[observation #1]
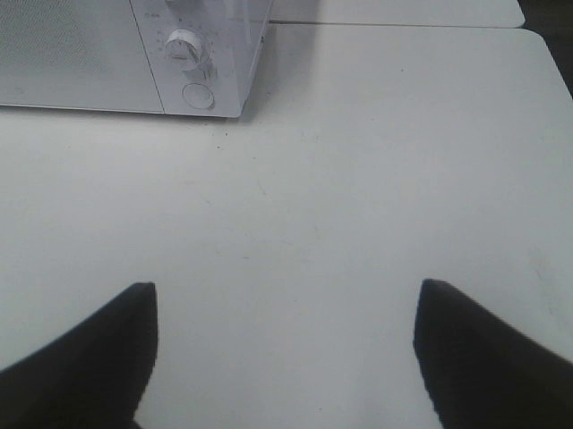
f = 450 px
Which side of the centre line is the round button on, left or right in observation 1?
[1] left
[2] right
[1] left
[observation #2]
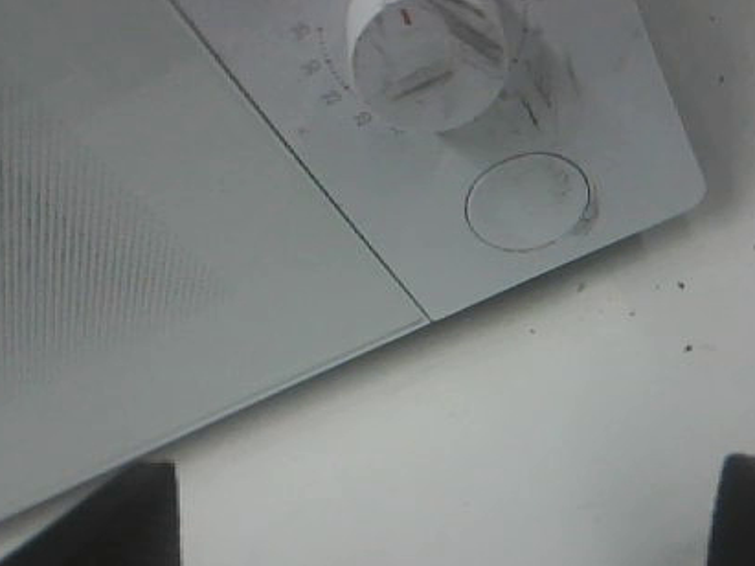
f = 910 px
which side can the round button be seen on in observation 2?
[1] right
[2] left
[1] right
